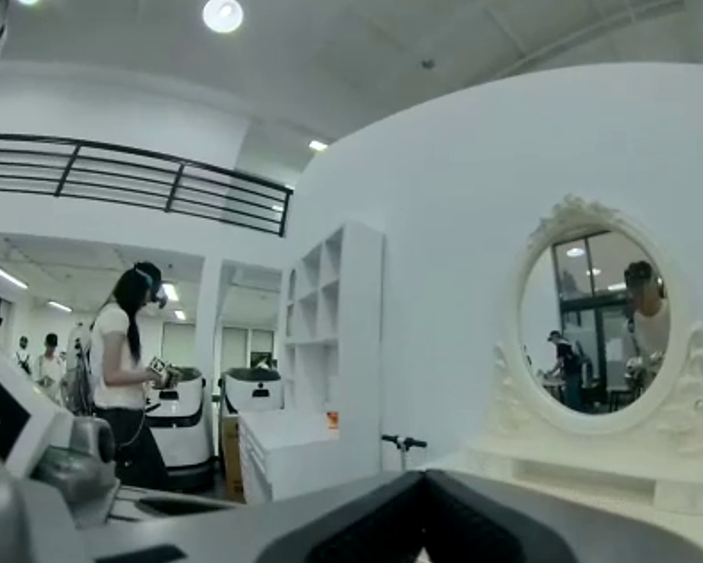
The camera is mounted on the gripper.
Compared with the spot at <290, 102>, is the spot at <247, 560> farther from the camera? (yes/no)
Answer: no
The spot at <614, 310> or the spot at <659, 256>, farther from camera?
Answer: the spot at <614, 310>
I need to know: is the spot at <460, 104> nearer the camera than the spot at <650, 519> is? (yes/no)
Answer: no
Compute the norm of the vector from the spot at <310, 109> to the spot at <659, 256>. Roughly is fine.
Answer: 500 cm
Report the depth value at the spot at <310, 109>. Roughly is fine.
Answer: 433 cm
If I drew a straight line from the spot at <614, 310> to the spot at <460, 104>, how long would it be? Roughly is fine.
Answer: 128 cm
